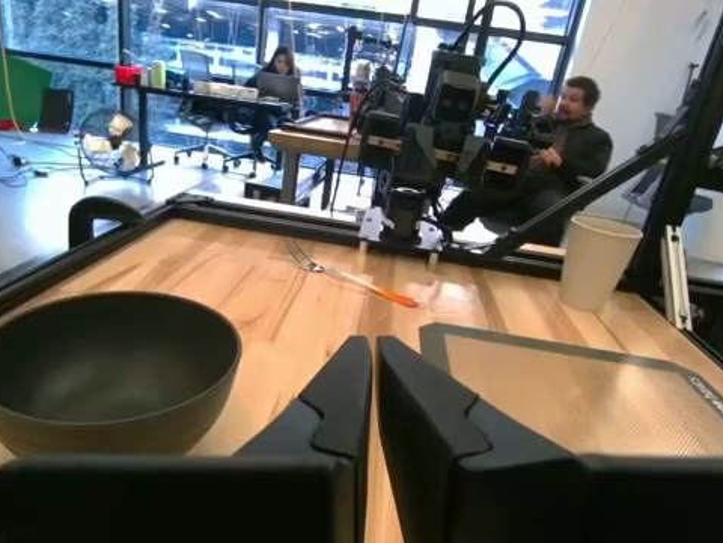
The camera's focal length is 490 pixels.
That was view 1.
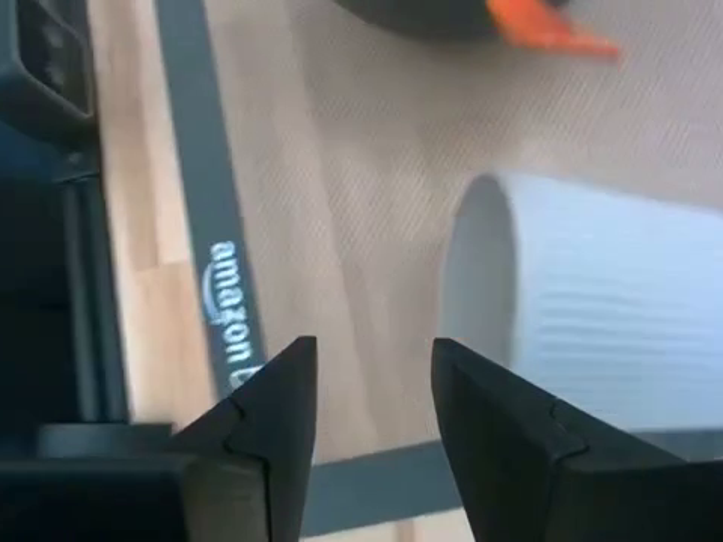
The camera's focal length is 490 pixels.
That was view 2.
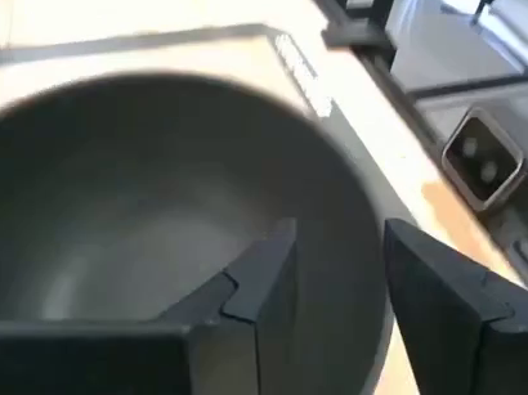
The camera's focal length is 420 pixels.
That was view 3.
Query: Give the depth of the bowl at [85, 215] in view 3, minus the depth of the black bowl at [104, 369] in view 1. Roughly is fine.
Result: -17cm
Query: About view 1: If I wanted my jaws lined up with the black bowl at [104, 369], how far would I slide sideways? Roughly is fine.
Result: 18cm left
